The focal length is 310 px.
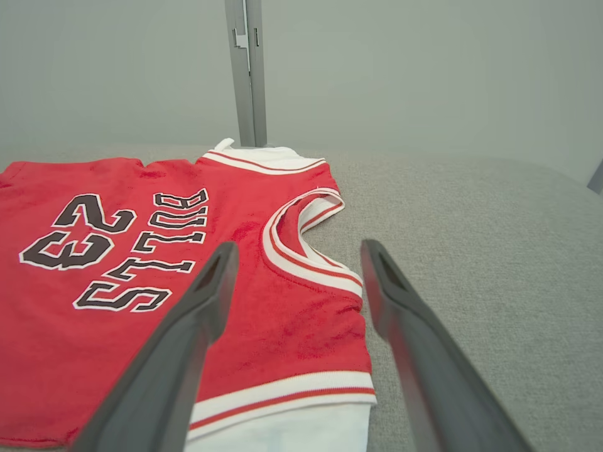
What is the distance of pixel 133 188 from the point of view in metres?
0.33

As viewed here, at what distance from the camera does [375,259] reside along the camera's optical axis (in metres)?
0.10

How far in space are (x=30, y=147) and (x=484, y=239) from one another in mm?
635

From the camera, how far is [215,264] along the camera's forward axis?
9.2 cm

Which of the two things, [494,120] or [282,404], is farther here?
[494,120]

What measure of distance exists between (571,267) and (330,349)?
22.7 cm

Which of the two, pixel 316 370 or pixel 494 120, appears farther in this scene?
pixel 494 120

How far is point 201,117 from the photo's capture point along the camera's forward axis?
735 millimetres

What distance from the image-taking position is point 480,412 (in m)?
0.06

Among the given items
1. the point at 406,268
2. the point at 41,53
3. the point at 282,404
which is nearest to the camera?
the point at 282,404

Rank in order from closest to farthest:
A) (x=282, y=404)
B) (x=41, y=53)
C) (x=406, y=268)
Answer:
(x=282, y=404), (x=406, y=268), (x=41, y=53)

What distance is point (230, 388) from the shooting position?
0.17 m

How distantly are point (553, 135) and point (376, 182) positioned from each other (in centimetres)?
70.9

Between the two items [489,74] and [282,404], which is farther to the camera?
[489,74]

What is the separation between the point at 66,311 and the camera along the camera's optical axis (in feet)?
0.69

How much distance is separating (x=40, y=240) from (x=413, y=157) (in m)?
0.45

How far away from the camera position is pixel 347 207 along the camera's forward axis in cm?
32.1

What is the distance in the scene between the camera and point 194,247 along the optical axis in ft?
0.84

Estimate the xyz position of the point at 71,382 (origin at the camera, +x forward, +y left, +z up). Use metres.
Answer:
(0.177, 0.138, -0.094)

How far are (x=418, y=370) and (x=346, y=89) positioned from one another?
2.431 ft

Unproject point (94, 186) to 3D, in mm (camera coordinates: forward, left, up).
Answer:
(326, 226, 43)

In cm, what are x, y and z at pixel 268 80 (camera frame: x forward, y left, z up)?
(70.4, 7.5, 33.5)

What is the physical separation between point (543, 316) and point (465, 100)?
26.04 inches
